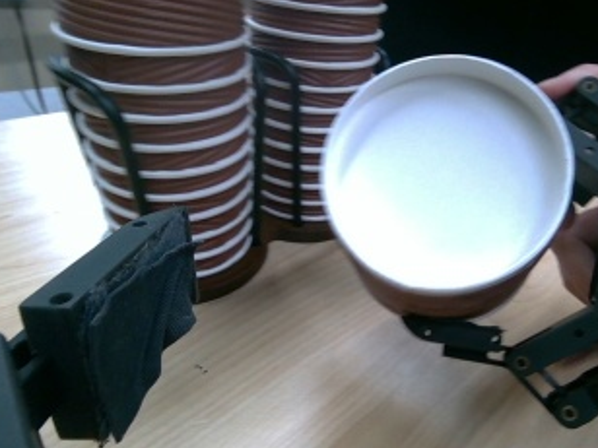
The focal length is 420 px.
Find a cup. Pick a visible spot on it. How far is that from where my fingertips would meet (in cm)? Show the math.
Where the fingertips would meet: at (385, 245), depth ≈ 11.4 cm
Cup: at (447, 171), depth ≈ 12.3 cm
Ahead = object depth - fingertip depth = 12.3 - 11.4 = 0.9 cm
Right of the fingertips ≈ 1.9 cm
Down from the fingertips ≈ -2.1 cm
Distance = sqrt(ahead^2 + right^2 + down^2) = sqrt(0.9^2 + 1.9^2 + (-2.1)^2) = 3.0 cm
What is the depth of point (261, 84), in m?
0.231
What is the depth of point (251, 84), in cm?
23.0
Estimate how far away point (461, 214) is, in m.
0.119
